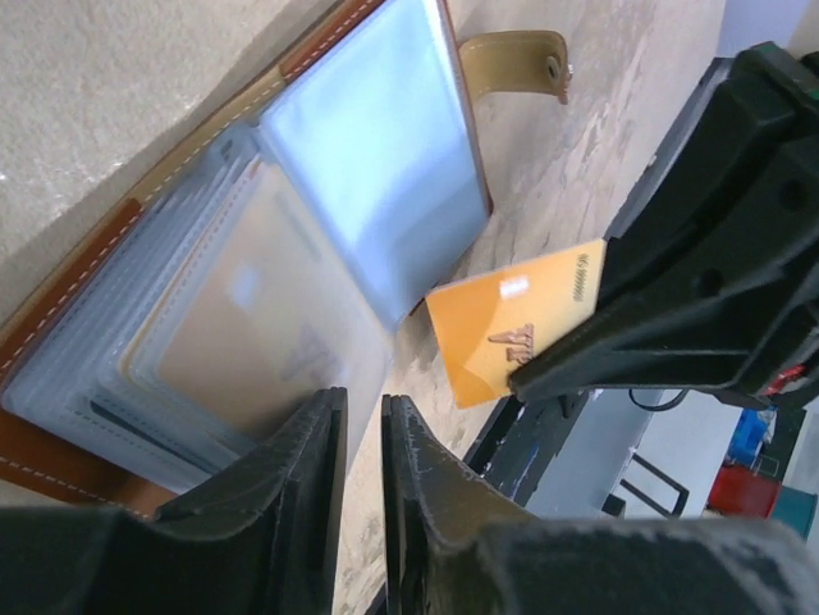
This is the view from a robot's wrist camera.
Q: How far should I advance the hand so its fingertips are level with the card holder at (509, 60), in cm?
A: 9.5 centimetres
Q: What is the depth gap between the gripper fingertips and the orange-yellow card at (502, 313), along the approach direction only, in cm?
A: 3.9 centimetres
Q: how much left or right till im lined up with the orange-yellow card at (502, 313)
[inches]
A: Right 1.7 inches
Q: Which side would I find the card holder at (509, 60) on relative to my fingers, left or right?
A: Right
